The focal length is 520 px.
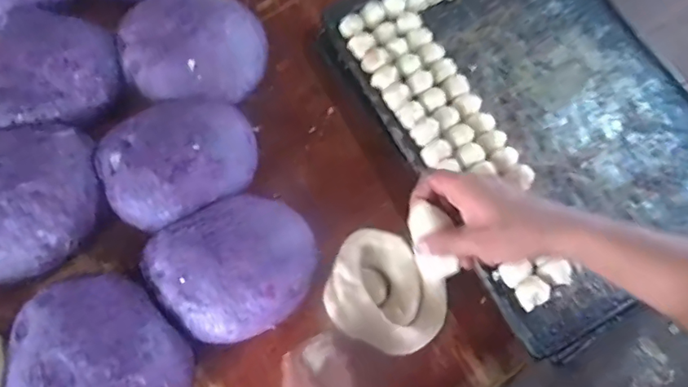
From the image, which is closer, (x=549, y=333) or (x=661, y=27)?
(x=549, y=333)

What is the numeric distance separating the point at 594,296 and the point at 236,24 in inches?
18.72

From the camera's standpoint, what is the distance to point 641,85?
592 millimetres

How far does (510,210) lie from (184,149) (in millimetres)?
315

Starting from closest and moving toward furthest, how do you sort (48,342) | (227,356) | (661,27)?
1. (48,342)
2. (227,356)
3. (661,27)

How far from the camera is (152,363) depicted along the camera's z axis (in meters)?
0.46

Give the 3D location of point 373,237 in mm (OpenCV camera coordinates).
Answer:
(30, 44, 519)

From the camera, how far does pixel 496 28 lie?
630mm

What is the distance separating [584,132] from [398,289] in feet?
0.91

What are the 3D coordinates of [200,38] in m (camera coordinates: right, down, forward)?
(-0.157, -0.169, 0.568)

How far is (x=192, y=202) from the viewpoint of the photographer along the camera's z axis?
514mm

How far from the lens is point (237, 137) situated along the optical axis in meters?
0.55

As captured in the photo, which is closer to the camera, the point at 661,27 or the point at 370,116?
the point at 370,116

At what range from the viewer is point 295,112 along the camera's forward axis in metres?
0.60

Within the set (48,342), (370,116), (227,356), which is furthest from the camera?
(370,116)

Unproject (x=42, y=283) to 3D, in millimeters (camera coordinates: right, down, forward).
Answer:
(-306, 92, 526)

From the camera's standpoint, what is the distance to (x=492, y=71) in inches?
23.89

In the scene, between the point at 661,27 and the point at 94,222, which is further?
the point at 661,27

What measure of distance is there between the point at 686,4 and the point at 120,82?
715mm

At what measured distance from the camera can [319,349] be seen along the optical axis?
453 millimetres

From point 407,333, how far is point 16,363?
1.142 feet

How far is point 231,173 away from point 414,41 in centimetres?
25.9

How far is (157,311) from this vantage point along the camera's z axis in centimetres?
48.2
